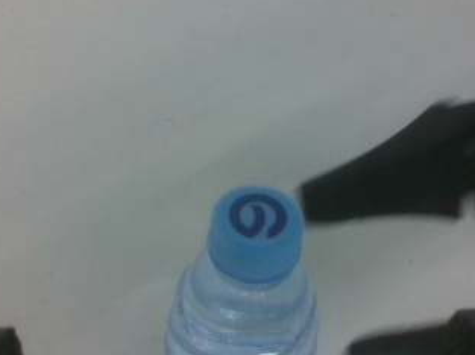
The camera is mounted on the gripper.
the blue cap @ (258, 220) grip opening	3 cm
